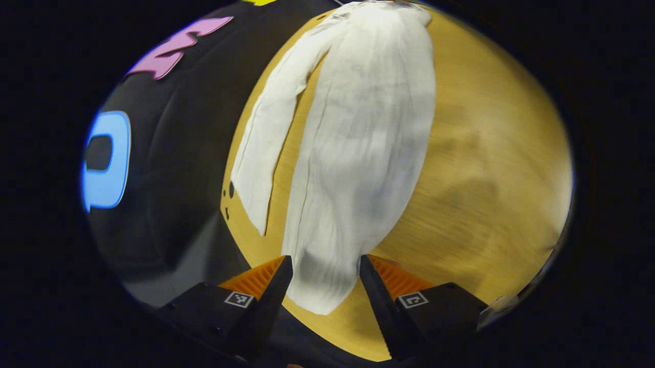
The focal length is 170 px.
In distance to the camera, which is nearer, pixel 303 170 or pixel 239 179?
pixel 303 170

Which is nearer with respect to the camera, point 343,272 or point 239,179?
point 343,272

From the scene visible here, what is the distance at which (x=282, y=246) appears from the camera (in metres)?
0.197

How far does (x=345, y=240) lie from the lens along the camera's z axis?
5.18 inches

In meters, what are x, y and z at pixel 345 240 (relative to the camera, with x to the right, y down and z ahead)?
(0.015, 0.052, 0.132)

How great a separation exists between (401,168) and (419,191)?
0.023 m

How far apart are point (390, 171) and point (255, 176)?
0.723 ft

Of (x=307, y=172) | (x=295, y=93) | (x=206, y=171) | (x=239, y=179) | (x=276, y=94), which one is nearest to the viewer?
(x=307, y=172)

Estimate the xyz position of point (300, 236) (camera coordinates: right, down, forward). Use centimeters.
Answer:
(-3.0, 6.2, 17.3)

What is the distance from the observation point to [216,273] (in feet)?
1.308

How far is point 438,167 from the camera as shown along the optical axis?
92 mm

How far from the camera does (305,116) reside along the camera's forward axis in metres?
0.186

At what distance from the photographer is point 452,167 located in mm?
85

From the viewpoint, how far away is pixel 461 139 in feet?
0.259

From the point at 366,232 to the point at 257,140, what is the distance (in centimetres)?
25.9

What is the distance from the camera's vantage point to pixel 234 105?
386mm

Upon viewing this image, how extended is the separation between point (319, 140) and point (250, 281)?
155 millimetres

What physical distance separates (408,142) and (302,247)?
15.7cm

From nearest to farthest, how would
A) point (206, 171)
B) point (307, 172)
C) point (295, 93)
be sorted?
point (307, 172)
point (295, 93)
point (206, 171)

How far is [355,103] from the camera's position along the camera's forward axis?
13.6cm

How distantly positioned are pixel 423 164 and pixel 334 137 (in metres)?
0.087

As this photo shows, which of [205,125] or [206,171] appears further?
[206,171]

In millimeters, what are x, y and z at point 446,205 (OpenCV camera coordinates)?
(79, 14, 87)
